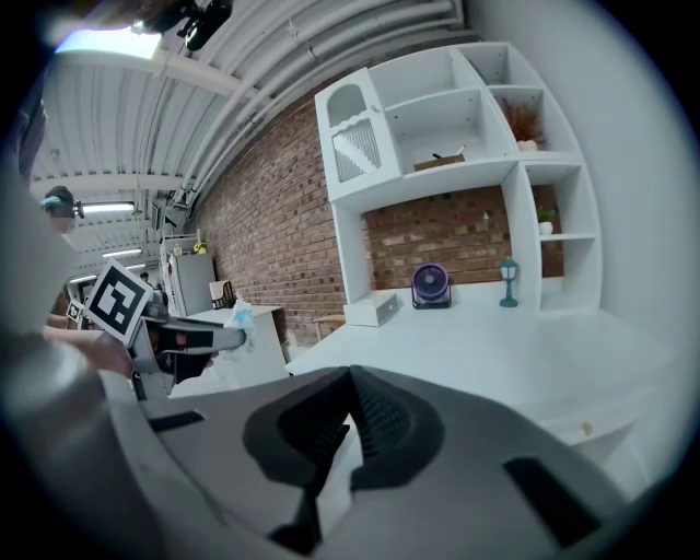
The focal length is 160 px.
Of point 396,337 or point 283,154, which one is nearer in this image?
point 396,337

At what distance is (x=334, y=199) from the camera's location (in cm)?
62.6

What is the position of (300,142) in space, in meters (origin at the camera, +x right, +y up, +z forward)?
(-0.392, 1.058, 1.019)

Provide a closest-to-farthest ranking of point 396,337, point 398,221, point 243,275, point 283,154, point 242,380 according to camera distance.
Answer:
point 396,337 → point 398,221 → point 242,380 → point 283,154 → point 243,275

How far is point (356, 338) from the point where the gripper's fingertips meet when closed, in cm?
43.4

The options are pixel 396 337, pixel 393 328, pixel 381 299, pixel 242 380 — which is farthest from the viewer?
pixel 242 380

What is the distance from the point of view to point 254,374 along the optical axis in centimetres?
105.8

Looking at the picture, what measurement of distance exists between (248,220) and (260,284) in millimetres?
653

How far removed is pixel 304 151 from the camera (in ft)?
3.323

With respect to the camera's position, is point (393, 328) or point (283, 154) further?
point (283, 154)

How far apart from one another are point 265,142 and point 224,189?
35.36 inches

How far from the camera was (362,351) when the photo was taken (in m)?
0.432

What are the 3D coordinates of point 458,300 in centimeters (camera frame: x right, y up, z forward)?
(48.6, -8.9, 66.8)

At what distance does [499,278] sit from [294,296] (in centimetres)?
133.5

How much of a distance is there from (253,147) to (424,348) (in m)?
2.164

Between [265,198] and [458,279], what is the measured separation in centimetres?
156.9

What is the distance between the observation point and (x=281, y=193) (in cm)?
116.9

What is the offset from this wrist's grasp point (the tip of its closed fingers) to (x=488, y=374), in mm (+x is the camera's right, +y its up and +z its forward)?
(271, -129, 131)

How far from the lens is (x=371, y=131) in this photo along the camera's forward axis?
50.6 centimetres

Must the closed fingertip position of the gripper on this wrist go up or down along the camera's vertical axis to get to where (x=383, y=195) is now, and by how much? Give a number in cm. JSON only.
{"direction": "up", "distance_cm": 40.9}

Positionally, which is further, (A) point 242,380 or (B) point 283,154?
(B) point 283,154

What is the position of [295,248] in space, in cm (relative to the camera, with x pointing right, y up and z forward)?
(-41.5, 23.7, 118.9)

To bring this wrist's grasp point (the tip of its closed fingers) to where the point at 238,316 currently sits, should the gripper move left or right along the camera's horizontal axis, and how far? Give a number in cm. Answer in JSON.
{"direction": "left", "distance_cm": 14.0}

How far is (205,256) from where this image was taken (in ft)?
5.876

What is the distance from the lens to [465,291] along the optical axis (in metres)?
0.653

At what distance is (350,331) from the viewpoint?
0.575 metres

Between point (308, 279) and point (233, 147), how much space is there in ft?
5.784
